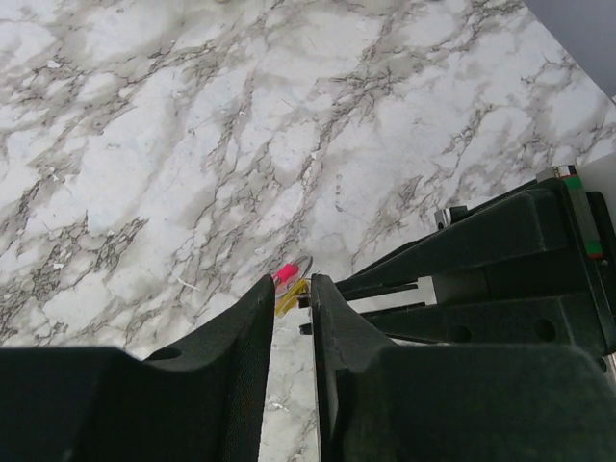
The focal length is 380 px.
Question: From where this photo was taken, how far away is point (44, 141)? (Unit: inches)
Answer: 14.5 inches

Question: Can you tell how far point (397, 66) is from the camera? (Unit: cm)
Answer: 45.8 centimetres

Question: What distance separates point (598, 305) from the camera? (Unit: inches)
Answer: 4.7 inches

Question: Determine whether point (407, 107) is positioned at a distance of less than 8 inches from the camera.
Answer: no

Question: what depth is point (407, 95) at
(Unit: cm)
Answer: 45.6 centimetres

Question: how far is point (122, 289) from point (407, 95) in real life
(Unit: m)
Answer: 0.384 metres

